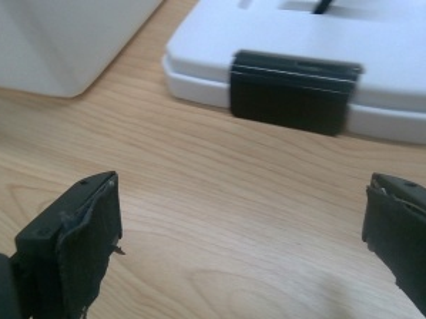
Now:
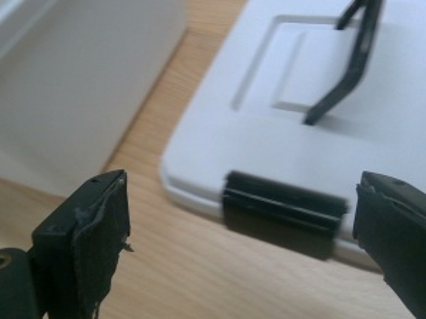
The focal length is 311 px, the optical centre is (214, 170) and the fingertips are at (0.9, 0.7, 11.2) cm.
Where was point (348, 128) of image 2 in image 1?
[356, 15]
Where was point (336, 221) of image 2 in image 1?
[352, 83]
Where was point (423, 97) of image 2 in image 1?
out of view
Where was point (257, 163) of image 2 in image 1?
[266, 43]
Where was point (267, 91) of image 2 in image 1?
out of view
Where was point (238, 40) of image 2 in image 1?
out of view
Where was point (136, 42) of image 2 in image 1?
out of view
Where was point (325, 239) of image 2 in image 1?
[339, 107]
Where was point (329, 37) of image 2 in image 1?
out of view
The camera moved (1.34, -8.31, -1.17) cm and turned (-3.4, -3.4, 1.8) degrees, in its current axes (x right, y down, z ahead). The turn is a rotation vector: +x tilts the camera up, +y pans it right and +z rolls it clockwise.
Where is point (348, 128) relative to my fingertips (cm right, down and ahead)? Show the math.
Match in image 1: (356, 15)
Lens distortion: small
Without the rotation = (356, 15) rotated by (3.4, 3.4, -1.8) degrees = (379, -19)
Disparity in y = -19 - 128 = -147 px
Pixels from centre = -19 - 170 = -189 px
Depth = (focal length * move down - pixels from centre * move ahead) / disparity = (311 * (-8.31) - (-189) * (-1.17)) / (-147) = (-2584.41 - 221.13) / (-147) = -2805.54 / (-147) = 19.1 cm
Right of the camera = (x - centre x) * depth / focal length = (348 - 214) * 19.1 / 311 = 8.2 cm
Down from the camera = (y - centre y) * depth / focal length = (128 - 170) * 19.1 / 311 = -2.6 cm
Offset = (right, down, depth) - fingertips = (8.2, -2.6, 19.1) - (0.9, 0.7, 11.2) = (7.3, -3.3, 7.9) cm
Would closing now pinch that exact spot? no
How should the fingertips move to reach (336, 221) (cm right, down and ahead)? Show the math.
Match in image 1: (352, 83)
Lens distortion: small
Without the rotation = (352, 83) rotated by (3.4, 3.4, -1.8) degrees = (374, 55)
Disparity in y = 55 - 221 = -166 px
Pixels from centre = 55 - 170 = -115 px
Depth = (focal length * move down - pixels from centre * move ahead) / disparity = (311 * (-8.31) - (-115) * (-1.17)) / (-166) = (-2584.41 - 134.55) / (-166) = -2718.96 / (-166) = 16.4 cm
Right of the camera = (x - centre x) * depth / focal length = (336 - 214) * 16.4 / 311 = 6.4 cm
Down from the camera = (y - centre y) * depth / focal length = (221 - 170) * 16.4 / 311 = 2.7 cm
Offset = (right, down, depth) - fingertips = (6.4, 2.7, 16.4) - (0.9, 0.7, 11.2) = (5.5, 2.0, 5.2) cm
Would closing now pinch that exact spot? no
